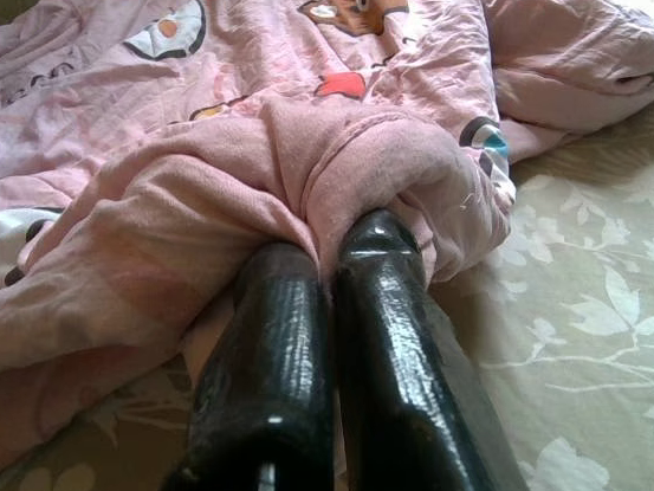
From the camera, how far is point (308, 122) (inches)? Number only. 4.2
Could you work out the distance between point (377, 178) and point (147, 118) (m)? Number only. 0.470
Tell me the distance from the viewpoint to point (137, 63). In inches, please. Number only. 21.3
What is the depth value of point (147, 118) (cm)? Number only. 49.9
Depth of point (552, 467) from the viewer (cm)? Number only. 29.6
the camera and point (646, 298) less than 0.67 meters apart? yes
